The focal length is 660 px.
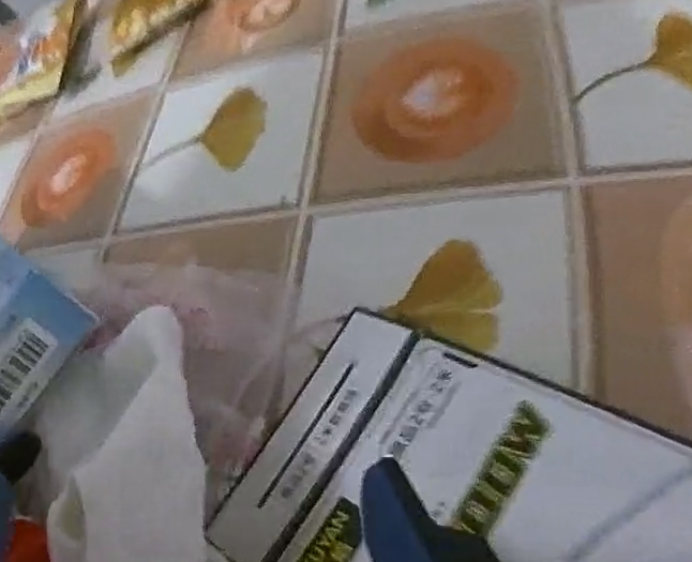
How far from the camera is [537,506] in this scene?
0.133 metres

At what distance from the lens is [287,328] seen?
21.8cm

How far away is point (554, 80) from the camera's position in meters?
0.229

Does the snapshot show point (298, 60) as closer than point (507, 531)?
No

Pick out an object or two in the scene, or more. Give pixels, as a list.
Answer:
- flat white cable box (600, 542)

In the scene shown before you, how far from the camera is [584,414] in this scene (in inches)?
5.51

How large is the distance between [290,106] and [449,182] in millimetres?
90

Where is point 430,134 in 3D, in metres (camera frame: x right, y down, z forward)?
(0.032, -0.054, 0.239)

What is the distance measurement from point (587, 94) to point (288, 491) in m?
0.168

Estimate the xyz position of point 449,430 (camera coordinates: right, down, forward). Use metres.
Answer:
(0.025, 0.035, 0.152)

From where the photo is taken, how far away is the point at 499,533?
0.437 feet

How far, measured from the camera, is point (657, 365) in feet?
0.540

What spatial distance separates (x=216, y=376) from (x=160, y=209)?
0.094 metres

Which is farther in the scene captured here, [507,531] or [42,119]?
[42,119]

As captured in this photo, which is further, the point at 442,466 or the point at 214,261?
the point at 214,261

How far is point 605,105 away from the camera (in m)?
0.214

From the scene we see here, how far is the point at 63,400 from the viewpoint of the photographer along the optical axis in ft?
0.641

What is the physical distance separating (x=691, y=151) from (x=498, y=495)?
13.1 cm
